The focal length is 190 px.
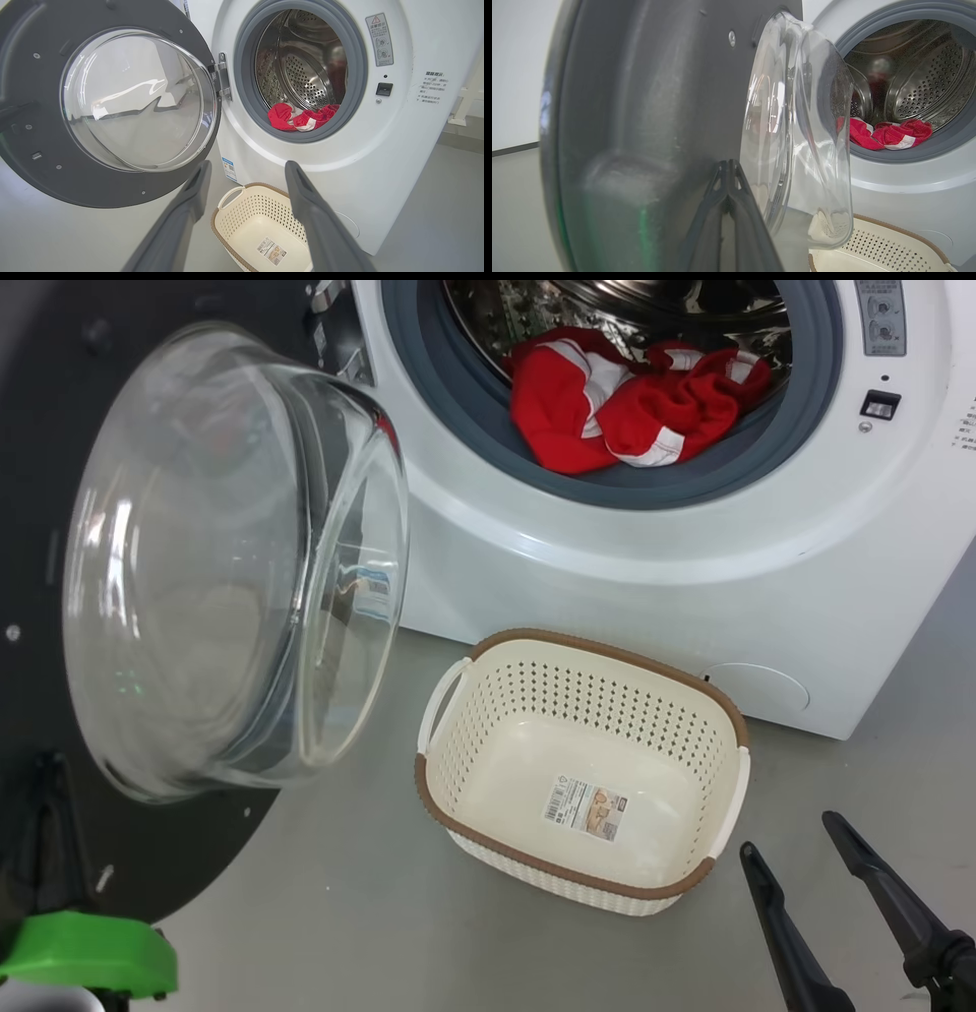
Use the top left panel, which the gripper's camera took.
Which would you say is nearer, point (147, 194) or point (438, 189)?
point (147, 194)

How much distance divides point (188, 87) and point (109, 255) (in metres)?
0.57

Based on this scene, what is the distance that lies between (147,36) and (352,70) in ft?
1.32

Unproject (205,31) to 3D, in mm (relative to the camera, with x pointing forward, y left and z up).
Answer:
(488, 92, 272)

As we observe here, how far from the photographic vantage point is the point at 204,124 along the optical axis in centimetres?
52.1

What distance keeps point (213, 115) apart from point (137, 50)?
0.24 meters

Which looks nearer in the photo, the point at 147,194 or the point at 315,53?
the point at 147,194

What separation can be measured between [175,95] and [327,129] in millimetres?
361

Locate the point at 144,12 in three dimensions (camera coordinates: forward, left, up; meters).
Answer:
(0.369, 0.194, 0.248)

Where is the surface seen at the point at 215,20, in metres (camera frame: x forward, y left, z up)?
(0.448, 0.061, 0.277)

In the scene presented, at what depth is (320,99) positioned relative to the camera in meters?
0.69

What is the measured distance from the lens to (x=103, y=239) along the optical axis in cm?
60.5

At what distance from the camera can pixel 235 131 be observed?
23.52 inches

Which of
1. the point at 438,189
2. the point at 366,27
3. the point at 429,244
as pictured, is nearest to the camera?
the point at 366,27

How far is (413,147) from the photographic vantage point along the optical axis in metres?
0.29

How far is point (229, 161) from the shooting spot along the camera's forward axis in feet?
2.32

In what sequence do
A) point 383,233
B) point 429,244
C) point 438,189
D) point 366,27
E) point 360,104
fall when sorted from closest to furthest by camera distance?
1. point 366,27
2. point 360,104
3. point 383,233
4. point 429,244
5. point 438,189

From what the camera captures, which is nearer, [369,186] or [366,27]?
[366,27]

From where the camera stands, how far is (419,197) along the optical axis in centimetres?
58.6

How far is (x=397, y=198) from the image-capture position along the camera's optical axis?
1.131 ft

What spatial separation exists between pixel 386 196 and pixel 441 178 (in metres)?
0.52

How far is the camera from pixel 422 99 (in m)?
0.26

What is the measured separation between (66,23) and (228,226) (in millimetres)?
579
